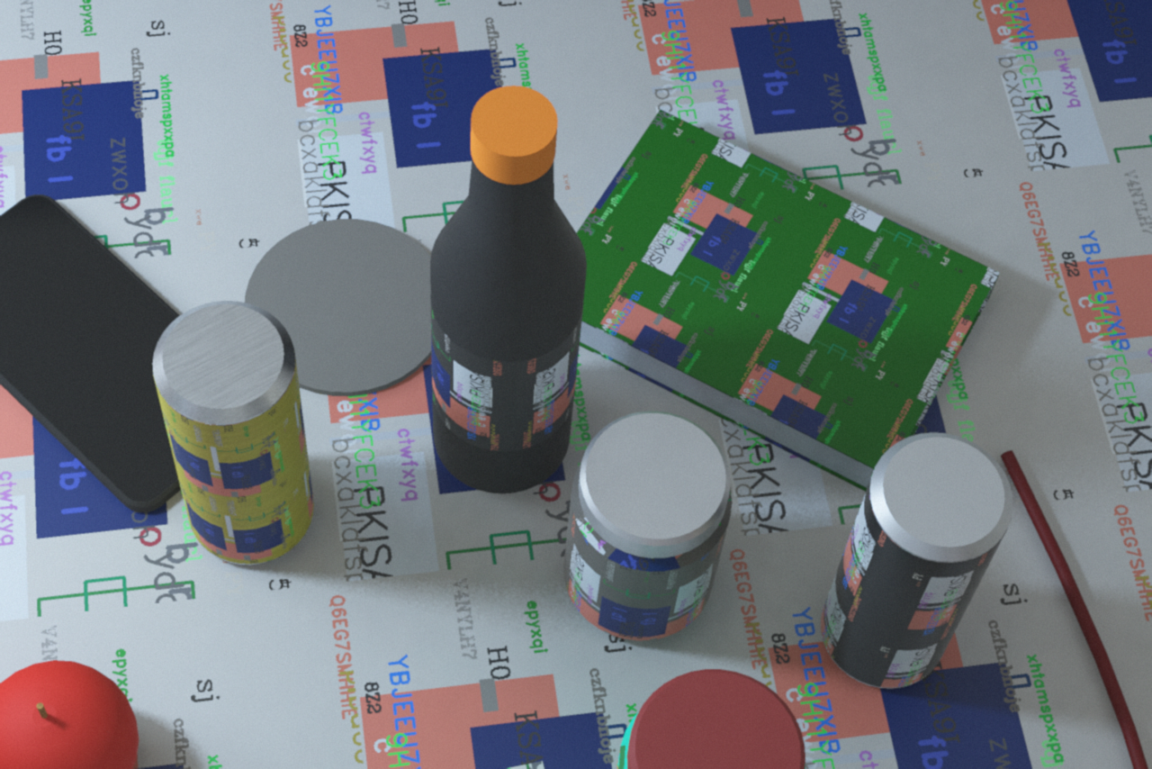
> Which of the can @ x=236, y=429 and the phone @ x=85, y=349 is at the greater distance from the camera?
Farther: the phone
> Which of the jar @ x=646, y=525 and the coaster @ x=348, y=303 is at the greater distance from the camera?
Farther: the coaster
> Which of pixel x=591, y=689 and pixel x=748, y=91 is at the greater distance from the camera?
Farther: pixel x=748, y=91
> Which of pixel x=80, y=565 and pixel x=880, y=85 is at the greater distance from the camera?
Farther: pixel x=880, y=85
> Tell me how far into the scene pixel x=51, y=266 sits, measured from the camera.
Approximately 98.4cm.
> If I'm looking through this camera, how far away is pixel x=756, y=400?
It's roughly 95.2cm from the lens.
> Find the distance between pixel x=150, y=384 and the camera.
95.7cm from the camera.
